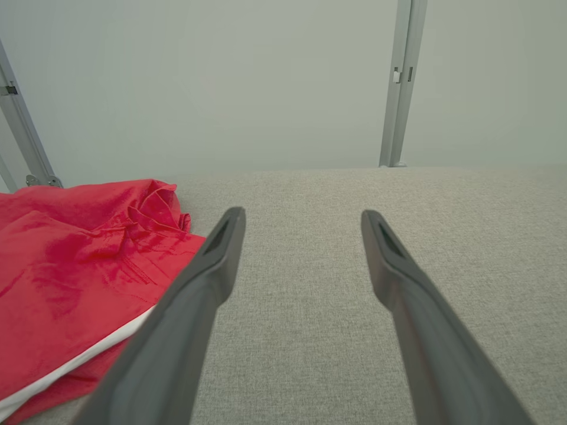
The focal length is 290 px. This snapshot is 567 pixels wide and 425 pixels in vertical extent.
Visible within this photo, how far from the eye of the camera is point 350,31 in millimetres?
621

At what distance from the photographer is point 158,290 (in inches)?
9.71

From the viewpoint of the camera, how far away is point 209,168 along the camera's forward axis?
31.21 inches

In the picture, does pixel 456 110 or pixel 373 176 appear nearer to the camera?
pixel 373 176

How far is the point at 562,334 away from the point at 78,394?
0.35 m

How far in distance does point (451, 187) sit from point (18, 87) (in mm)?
980

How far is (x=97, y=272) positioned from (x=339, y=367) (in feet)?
0.74

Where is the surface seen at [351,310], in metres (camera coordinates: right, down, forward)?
(0.056, 0.081, 0.237)

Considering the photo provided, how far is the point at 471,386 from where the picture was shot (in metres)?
0.05

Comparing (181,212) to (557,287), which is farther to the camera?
(181,212)

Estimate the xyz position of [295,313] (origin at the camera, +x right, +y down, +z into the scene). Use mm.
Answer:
(10, 83, 238)

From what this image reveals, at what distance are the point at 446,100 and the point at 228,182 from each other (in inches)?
23.92

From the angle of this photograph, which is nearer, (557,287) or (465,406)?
(465,406)

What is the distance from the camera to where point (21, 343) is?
17.9 centimetres

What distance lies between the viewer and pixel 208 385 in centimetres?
19.9

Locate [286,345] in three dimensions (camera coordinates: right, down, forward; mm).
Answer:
(3, 99, 217)

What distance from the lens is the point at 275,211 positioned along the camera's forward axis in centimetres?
36.3

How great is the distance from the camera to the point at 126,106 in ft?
2.33

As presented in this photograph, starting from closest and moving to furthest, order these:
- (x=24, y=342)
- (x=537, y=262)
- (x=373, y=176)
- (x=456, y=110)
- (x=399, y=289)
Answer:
(x=399, y=289) → (x=24, y=342) → (x=537, y=262) → (x=373, y=176) → (x=456, y=110)

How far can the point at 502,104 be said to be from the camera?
27.75 inches

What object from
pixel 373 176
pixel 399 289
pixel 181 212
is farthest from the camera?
pixel 373 176

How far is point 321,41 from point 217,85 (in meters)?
0.26

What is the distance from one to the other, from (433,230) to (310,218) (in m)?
0.14
